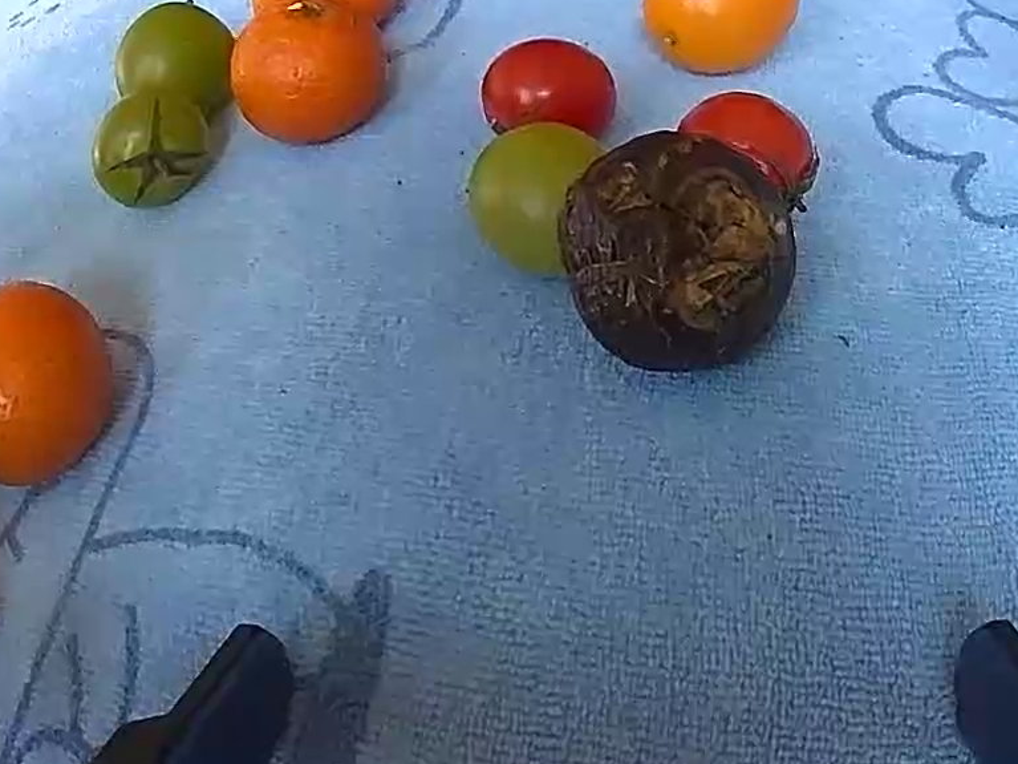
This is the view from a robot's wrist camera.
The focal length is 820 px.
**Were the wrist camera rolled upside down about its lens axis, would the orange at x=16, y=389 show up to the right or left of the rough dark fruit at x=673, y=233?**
Right

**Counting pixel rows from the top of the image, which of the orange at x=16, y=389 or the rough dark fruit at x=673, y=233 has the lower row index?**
The rough dark fruit

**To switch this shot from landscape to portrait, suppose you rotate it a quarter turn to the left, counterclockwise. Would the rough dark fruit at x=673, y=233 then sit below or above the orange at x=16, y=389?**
Above

